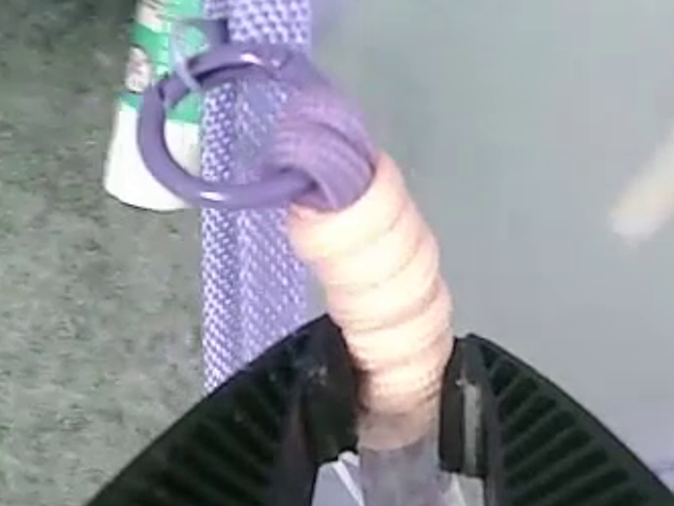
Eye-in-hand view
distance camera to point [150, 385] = 24.1 centimeters
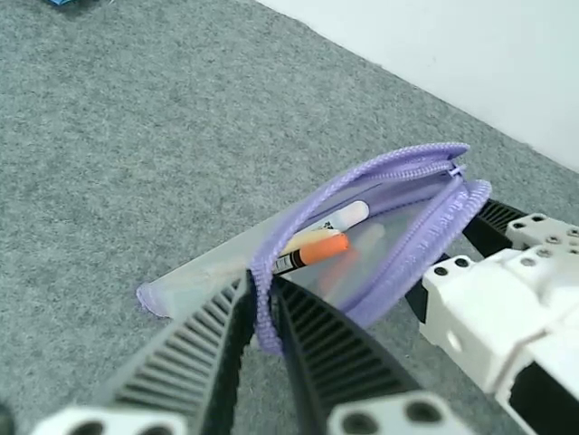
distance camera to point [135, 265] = 30.2 centimeters
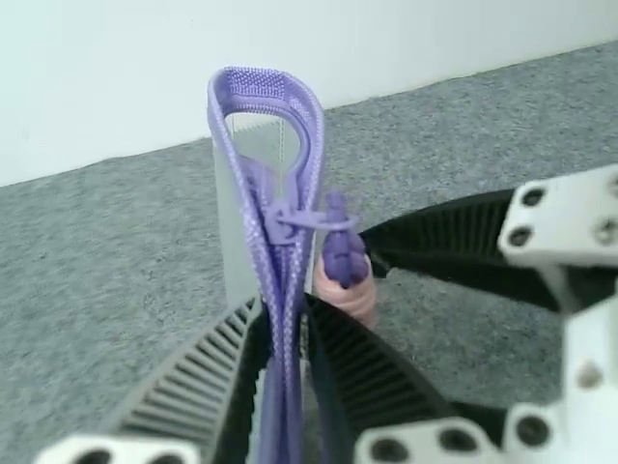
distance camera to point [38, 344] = 33.2 centimeters
